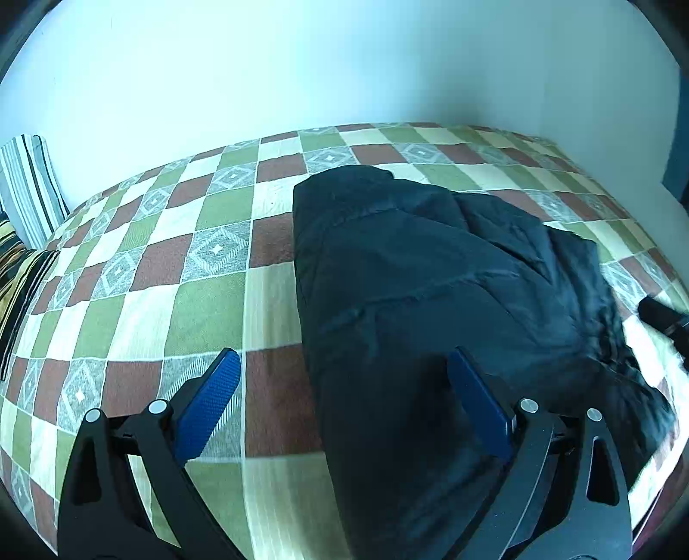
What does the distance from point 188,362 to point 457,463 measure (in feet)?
0.81

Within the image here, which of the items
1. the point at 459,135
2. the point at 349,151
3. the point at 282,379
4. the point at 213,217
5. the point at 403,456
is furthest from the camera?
the point at 459,135

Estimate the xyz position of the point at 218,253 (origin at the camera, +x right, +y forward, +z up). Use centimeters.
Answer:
(-17.1, 32.9, 3.4)

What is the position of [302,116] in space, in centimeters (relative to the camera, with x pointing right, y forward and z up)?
(-11.6, 62.3, 44.4)

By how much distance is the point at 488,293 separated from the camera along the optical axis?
14.1cm

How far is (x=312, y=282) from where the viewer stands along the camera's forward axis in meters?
0.18

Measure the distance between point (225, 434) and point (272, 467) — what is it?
0.163ft

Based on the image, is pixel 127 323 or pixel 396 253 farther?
pixel 127 323

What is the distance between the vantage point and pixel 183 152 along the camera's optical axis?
2.012 ft

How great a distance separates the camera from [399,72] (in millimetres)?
562

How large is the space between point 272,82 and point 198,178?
327 millimetres

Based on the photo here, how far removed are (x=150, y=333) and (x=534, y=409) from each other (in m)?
0.34

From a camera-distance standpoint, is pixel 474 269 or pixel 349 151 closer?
pixel 474 269

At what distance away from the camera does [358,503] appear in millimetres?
94

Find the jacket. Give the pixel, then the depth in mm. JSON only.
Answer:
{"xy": [431, 280], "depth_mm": 150}

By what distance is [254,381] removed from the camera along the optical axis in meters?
0.21

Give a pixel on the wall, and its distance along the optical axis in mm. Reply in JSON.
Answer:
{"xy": [302, 65], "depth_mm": 520}

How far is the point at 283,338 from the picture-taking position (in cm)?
24.4

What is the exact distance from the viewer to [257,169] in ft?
1.57
